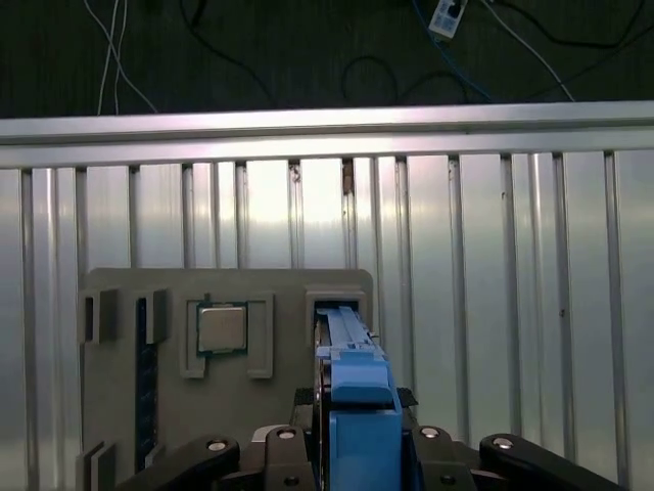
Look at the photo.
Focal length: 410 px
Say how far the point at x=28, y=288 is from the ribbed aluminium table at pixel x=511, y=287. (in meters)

0.363

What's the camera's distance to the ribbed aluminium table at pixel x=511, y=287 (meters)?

0.306

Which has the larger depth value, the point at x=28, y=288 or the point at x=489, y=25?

point at x=489, y=25

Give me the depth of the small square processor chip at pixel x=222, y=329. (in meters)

0.282

